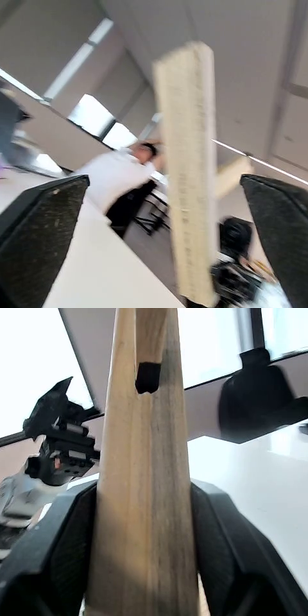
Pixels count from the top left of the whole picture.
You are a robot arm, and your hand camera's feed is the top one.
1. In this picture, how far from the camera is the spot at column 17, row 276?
Roughly 2.0 inches
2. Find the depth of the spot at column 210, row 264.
Roughly 8.9 inches
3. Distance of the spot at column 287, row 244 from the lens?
Roughly 2.3 inches
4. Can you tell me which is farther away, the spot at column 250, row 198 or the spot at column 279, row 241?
The spot at column 250, row 198
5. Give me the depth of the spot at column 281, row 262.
Roughly 2.4 inches
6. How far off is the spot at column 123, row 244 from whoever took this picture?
Roughly 29.7 inches
